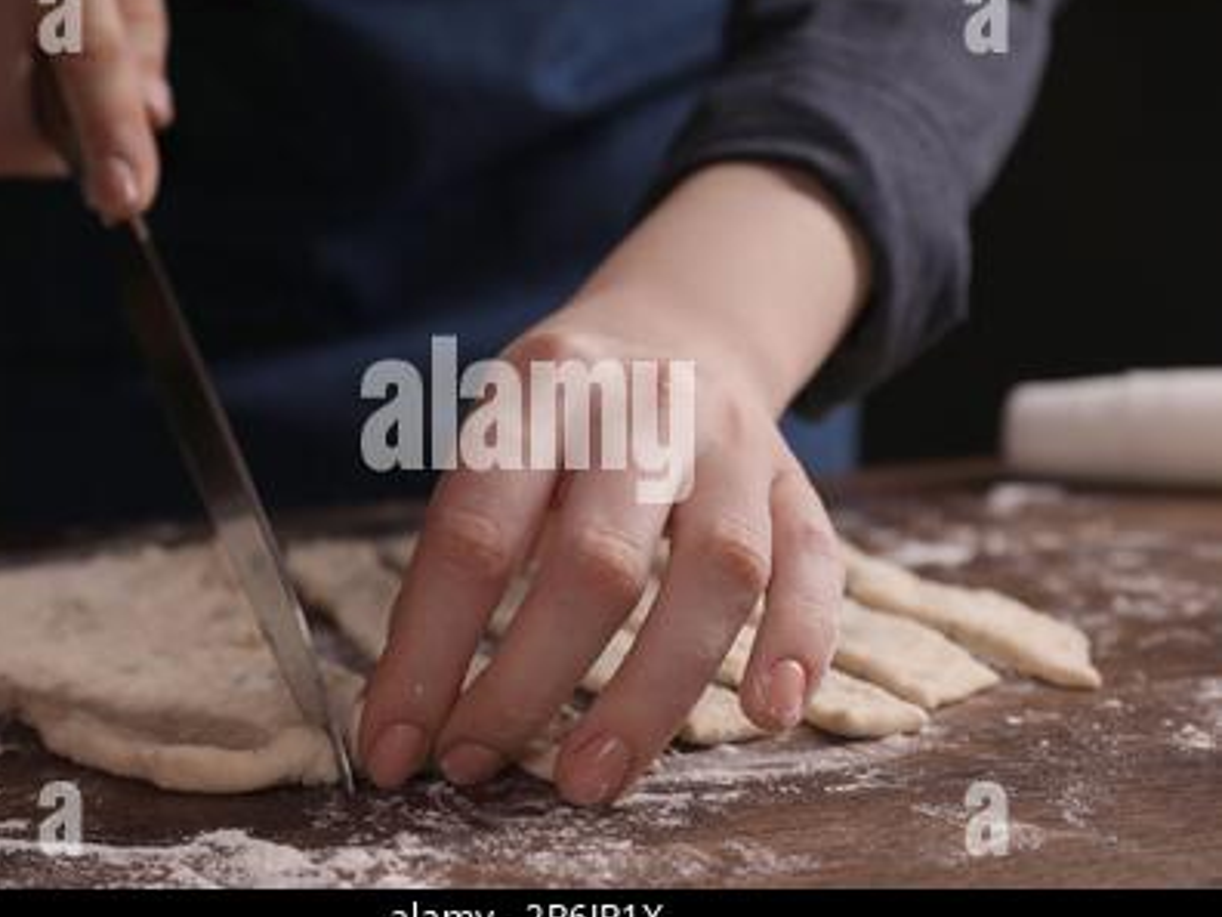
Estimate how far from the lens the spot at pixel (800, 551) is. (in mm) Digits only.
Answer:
705
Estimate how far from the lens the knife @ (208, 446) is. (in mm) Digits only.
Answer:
764
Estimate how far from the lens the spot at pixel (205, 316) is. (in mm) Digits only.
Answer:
1046
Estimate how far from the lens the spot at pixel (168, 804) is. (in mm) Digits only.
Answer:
686
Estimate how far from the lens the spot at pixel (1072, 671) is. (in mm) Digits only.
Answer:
751
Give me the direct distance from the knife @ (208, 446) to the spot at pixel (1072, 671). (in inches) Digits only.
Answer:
9.7
